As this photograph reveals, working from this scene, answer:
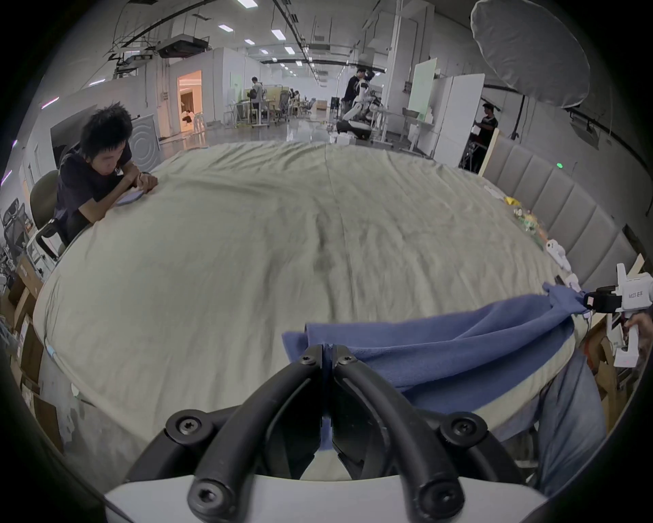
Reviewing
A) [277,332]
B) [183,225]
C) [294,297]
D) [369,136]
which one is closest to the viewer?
[277,332]

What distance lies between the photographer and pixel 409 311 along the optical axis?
0.236 meters

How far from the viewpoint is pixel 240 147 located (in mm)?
747

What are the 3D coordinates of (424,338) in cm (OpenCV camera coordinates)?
(11.1, 8.7, 19.2)

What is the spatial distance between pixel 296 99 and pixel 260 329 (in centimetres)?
711.6

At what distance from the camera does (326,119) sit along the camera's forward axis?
5.015 meters

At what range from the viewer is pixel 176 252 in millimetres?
266

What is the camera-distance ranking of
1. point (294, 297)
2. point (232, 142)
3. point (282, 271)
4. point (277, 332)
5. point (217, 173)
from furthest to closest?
1. point (232, 142)
2. point (217, 173)
3. point (282, 271)
4. point (294, 297)
5. point (277, 332)

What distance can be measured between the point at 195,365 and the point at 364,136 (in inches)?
166.72

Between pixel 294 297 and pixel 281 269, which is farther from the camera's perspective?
pixel 281 269

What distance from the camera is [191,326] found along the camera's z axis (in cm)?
18.8

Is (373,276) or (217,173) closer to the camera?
(373,276)

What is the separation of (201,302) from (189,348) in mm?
63

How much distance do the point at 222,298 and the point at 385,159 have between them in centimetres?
81.7

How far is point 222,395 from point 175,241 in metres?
0.280

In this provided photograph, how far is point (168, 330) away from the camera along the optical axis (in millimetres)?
176

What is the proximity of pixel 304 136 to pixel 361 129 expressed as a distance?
1139mm

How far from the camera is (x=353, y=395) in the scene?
6.9cm

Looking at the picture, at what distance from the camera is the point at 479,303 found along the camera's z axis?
0.254 metres

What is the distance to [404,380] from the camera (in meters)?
0.147

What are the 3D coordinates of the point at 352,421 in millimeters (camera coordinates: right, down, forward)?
(12, 72, 68)

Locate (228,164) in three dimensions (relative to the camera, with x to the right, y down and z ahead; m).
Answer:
(-0.343, -0.338, 0.563)

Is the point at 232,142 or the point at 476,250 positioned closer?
the point at 476,250
